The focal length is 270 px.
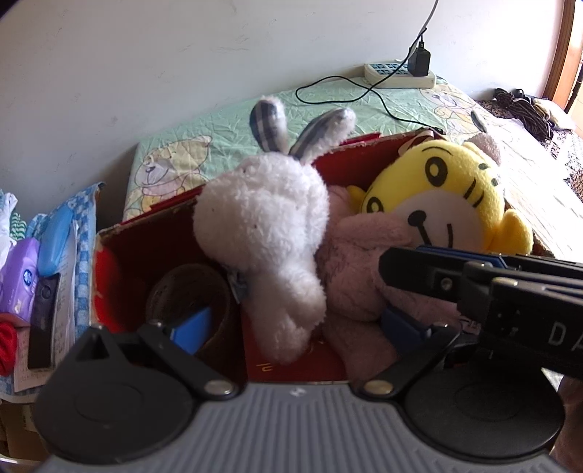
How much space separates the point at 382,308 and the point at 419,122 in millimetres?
417

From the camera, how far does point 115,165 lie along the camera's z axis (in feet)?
1.716

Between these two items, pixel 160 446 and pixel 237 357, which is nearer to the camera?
pixel 160 446

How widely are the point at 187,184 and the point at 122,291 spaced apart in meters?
0.242

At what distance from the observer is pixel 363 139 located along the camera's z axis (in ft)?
0.659

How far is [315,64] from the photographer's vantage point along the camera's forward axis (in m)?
0.519

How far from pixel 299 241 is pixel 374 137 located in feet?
0.402

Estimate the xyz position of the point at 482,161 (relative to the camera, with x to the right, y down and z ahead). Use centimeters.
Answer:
(12.8, -5.1, 14.6)

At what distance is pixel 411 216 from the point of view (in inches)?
6.39

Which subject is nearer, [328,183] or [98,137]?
[328,183]

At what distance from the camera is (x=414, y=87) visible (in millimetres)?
515

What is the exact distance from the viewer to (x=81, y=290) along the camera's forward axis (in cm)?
31.1

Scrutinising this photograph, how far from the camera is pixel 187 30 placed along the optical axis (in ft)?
1.231

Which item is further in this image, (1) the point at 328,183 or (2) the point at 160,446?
(1) the point at 328,183

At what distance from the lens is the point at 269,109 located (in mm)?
162

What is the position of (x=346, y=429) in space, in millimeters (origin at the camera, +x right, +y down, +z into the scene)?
(11, 39, 44)

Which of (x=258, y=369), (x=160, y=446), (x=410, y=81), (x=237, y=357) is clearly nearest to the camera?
(x=160, y=446)

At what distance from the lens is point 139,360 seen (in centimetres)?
7.9

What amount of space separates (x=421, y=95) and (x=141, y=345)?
2.116ft

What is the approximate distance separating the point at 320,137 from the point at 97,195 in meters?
0.507

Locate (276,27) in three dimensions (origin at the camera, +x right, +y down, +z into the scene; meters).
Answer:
(-0.033, -0.421, 0.429)

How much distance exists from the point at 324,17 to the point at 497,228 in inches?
21.64

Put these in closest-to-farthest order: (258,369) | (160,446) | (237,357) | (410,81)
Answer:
(160,446) < (258,369) < (237,357) < (410,81)
